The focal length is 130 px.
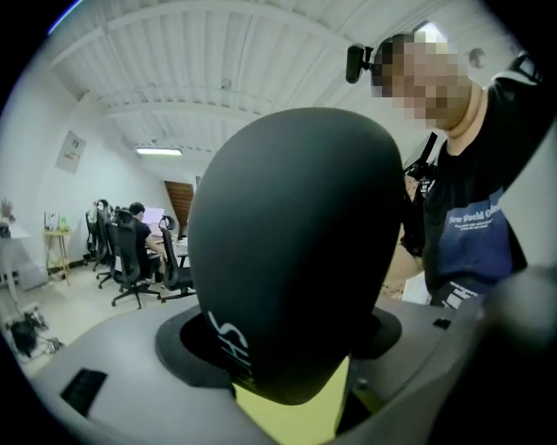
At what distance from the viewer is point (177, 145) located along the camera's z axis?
249.3 cm

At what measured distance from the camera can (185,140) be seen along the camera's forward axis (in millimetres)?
2337

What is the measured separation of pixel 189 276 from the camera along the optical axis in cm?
126.8

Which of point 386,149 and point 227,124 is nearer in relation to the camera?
point 386,149

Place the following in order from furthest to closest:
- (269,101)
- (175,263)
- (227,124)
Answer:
(227,124) > (269,101) > (175,263)

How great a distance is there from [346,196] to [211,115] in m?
2.449

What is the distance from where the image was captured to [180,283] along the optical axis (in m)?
1.170

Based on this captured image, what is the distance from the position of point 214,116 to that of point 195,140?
123.2 centimetres

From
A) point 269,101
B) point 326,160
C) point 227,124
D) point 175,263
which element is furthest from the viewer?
point 227,124

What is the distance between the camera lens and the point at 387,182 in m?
0.090

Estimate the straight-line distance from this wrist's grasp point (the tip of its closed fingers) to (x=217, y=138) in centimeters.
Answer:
319.4

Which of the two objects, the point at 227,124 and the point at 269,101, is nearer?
the point at 269,101

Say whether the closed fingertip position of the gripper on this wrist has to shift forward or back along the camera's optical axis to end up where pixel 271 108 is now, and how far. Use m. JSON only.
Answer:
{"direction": "forward", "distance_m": 1.466}

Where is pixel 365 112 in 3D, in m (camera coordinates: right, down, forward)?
(1.189, -1.549, 1.328)

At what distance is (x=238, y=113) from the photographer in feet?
5.379

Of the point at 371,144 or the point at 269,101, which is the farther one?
the point at 269,101

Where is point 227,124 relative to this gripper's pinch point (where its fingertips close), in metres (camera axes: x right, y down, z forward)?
(-0.962, -1.826, 1.850)

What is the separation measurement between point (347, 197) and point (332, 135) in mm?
54

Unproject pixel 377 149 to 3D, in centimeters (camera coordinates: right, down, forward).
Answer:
(8.4, -6.3, 9.1)

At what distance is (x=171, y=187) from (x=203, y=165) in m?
2.895

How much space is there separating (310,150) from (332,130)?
0.030 m

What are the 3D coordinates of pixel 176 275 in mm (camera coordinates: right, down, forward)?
(-1119, 578, 1138)

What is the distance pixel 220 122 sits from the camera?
6.177 ft

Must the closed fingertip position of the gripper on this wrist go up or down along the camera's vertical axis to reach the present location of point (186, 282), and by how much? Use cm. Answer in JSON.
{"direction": "down", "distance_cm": 62.3}

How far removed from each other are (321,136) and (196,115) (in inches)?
101.06

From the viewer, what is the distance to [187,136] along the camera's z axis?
2225 mm

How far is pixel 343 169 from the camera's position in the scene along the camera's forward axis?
8.8 centimetres
